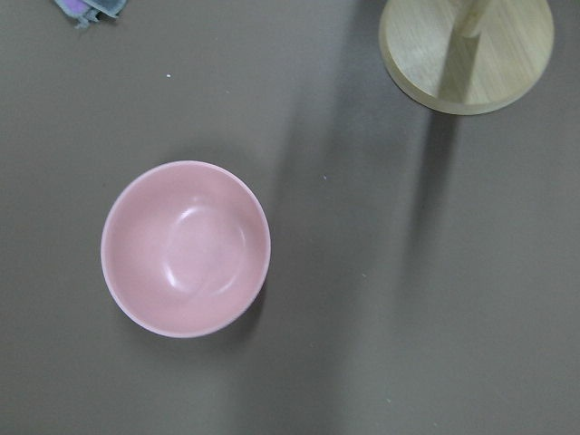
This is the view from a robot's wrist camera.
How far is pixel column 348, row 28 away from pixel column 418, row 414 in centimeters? Close to 34.4 cm.
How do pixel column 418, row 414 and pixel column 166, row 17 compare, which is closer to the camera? Looks like pixel column 418, row 414.
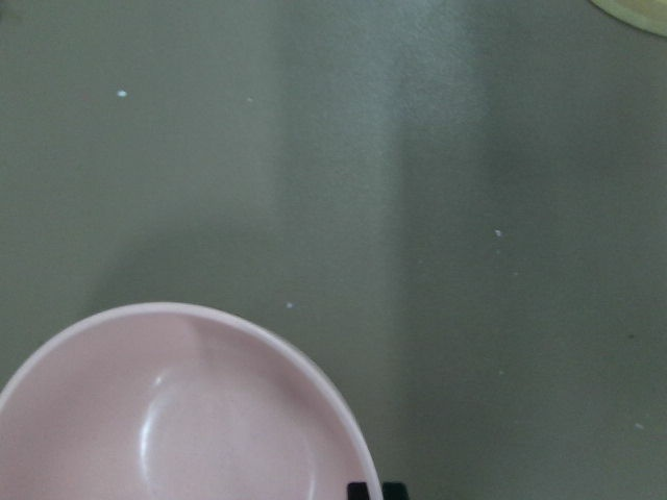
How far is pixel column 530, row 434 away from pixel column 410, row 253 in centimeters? Close to 8.7 cm.
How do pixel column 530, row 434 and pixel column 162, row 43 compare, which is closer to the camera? Looks like pixel column 530, row 434.
